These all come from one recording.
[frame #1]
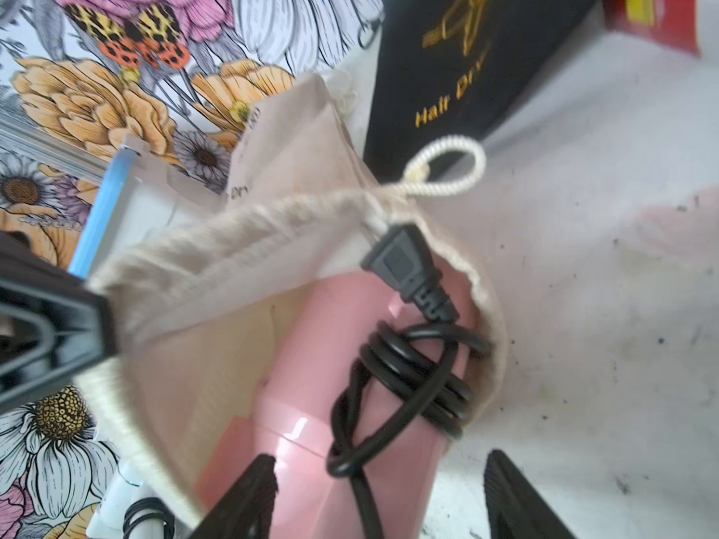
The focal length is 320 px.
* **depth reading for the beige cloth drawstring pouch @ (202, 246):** 3.9 in
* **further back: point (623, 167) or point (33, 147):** Point (33, 147)
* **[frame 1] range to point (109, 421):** 3.9 in
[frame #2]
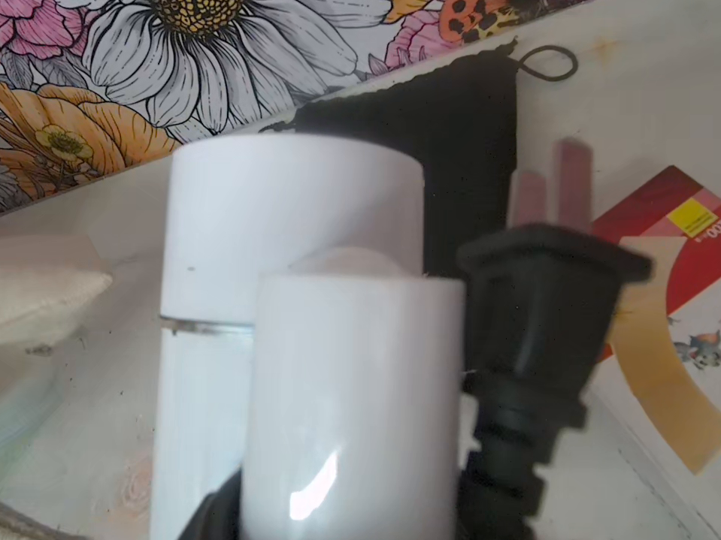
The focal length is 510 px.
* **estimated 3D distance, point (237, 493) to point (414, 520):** 1.2 in
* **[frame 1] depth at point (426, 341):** 4.2 in
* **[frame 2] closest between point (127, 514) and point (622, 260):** Point (622, 260)
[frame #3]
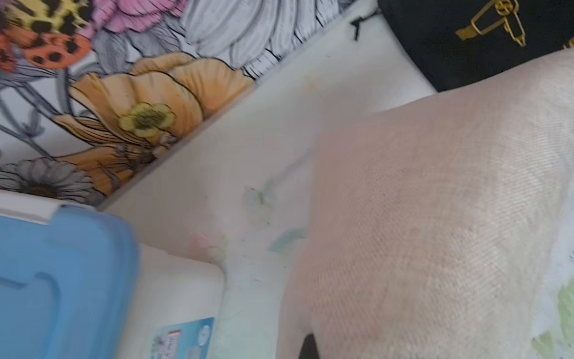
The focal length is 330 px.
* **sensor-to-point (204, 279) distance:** 13.7 in
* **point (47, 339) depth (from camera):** 9.4 in
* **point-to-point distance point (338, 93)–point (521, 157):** 12.6 in
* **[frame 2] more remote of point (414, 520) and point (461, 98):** Point (461, 98)
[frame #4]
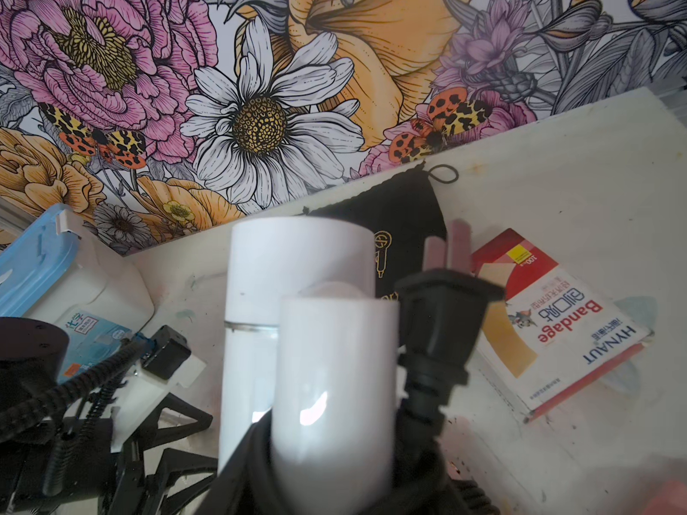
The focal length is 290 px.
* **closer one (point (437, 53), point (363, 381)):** Point (363, 381)
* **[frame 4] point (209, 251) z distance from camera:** 22.2 in
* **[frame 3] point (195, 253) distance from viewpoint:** 16.9 in
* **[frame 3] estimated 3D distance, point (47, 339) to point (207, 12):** 12.0 in
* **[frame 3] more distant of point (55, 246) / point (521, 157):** Point (55, 246)
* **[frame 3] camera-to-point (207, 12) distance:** 14.6 in
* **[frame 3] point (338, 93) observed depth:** 16.2 in
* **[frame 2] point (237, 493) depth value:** 3.4 in
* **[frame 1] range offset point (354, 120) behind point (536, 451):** 9.3 in
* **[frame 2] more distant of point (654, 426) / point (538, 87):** Point (538, 87)
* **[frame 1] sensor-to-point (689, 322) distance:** 4.6 in
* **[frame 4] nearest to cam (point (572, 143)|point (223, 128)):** Point (572, 143)
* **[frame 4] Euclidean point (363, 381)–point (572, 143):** 17.8 in
